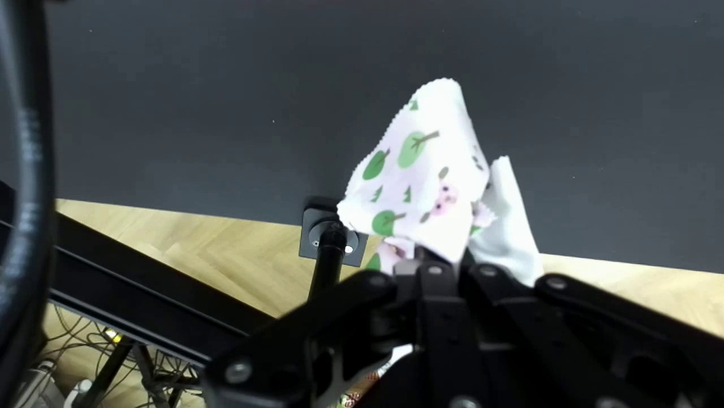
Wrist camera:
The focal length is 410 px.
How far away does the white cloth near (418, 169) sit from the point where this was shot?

0.156 metres.

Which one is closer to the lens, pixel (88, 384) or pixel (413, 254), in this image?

Pixel (413, 254).

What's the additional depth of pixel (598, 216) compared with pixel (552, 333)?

0.350 metres.

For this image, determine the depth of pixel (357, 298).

0.111 metres.

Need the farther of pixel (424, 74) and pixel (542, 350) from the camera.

Pixel (424, 74).

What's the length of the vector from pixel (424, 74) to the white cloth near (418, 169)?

0.231 metres.

